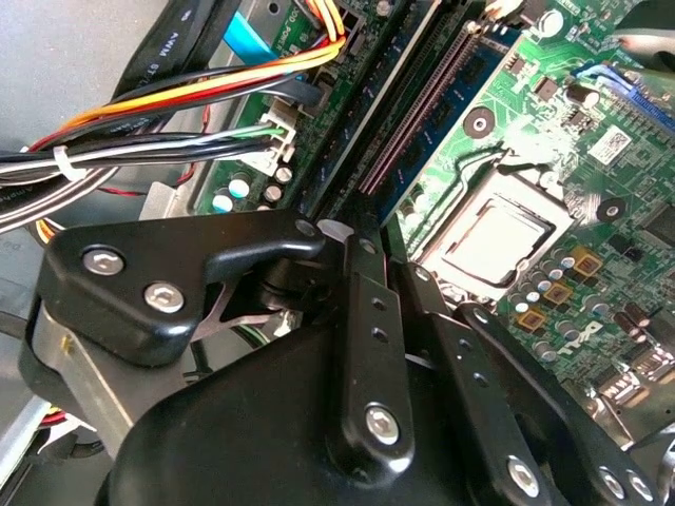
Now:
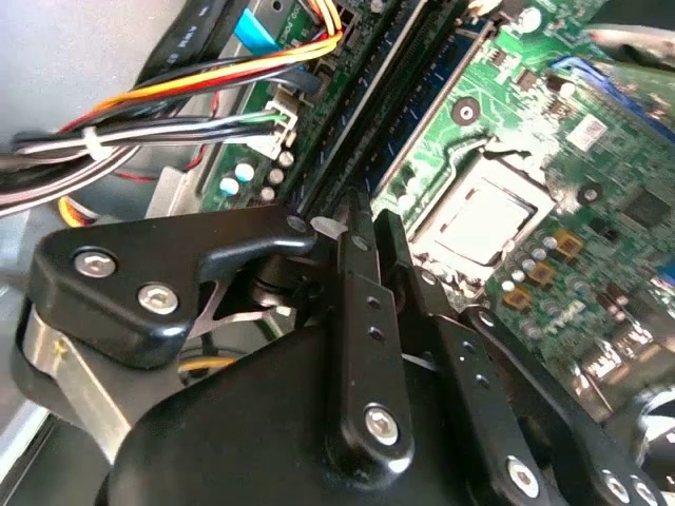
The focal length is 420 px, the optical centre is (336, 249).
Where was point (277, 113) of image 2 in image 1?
[274, 126]
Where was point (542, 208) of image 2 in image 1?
[560, 225]
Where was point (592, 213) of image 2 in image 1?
[612, 230]
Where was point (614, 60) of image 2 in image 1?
[644, 68]
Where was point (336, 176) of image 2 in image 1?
[339, 192]
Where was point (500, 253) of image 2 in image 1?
[513, 272]
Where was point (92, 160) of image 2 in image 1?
[66, 181]
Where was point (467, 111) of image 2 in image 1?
[481, 122]
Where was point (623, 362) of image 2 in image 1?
[643, 384]
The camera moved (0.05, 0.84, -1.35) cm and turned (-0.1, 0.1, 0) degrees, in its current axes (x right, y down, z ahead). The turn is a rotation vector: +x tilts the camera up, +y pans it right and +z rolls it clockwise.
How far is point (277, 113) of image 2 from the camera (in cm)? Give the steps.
Same point in image 1: (274, 126)
Lens distortion: small
Corrected for the turn = (274, 126) rotated by (0.1, -0.1, 0) degrees = (273, 125)
Parallax in y = 125 − 113 = 12 px
Pixels from centre = 125 − 249 = -124 px
Depth = (focal length × move down − pixels from centre × move ahead) ÷ parallax = (420 × 0.84 − (-124) × (-1.35)) ÷ 12 = (352.8 − 167.4) ÷ 12 = 185.4 ÷ 12 = 15.5 cm
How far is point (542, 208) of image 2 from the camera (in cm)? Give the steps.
Same point in image 1: (560, 225)
Lens distortion: small
Corrected for the turn = (560, 225) rotated by (0.1, -0.1, 0) degrees = (559, 224)
Parallax in x = 559 − 542 = 17 px
Pixels from centre = 559 − 336 = 223 px
Depth = (focal length × move right − pixels from centre × move ahead) ÷ parallax = (420 × 0.05 − 223 × (-1.35)) ÷ 17 = (21 − (-301.05)) ÷ 17 = 322.05 ÷ 17 = 18.9 cm
